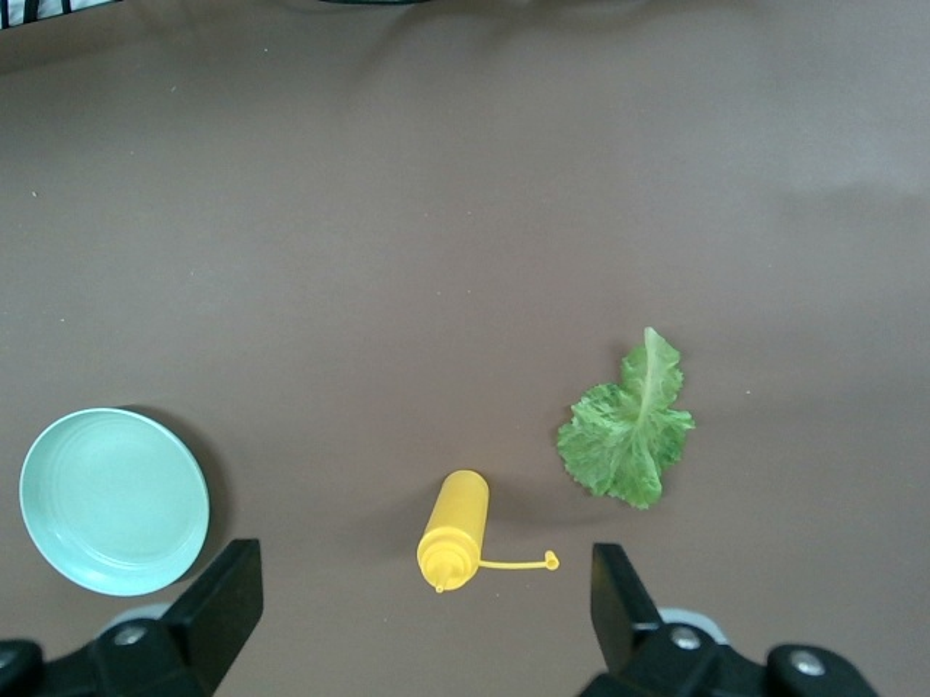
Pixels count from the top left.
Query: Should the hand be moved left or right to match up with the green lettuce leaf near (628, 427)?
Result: right
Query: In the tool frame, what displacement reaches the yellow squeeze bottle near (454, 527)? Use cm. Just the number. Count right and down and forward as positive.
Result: 0.2, 10.4, 25.2
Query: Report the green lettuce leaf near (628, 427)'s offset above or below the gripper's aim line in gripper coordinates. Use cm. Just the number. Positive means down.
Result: 5.2
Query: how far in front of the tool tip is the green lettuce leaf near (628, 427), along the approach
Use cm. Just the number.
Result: 35.2
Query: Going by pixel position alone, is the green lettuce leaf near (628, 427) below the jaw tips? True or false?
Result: false
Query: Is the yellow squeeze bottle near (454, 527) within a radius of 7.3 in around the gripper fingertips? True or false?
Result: false
